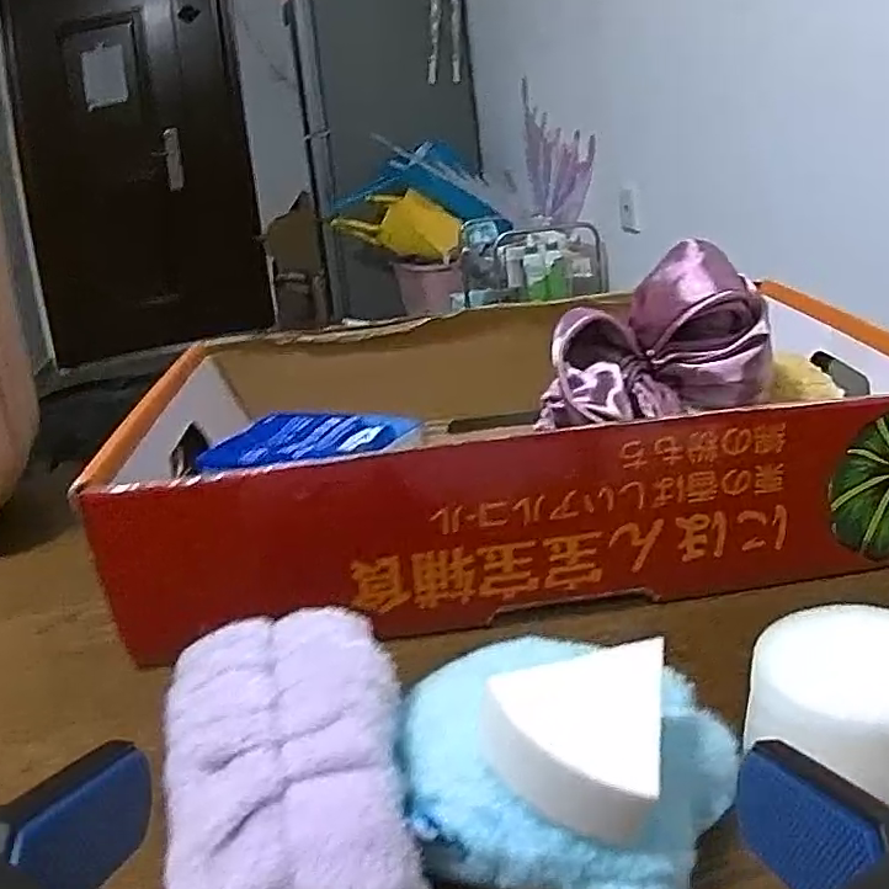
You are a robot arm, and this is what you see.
> After a pan to centre the satin purple scrunchie that goes twice as far as needed, on which side of centre does the satin purple scrunchie end up, right or left?
left
> After turning the printed photo 180 degrees, which side of the satin purple scrunchie is the white round sponge seen at column 850, row 704 on, left or right?
left
> In a horizontally flipped copy of this photo, which side would the white round sponge seen at column 850, row 704 be on compared with the white wedge sponge seen at column 580, row 743, left or right?
left
> Which has less clearance from the photo's bottom edge, the satin purple scrunchie or the white round sponge seen at column 850, row 704?
the white round sponge
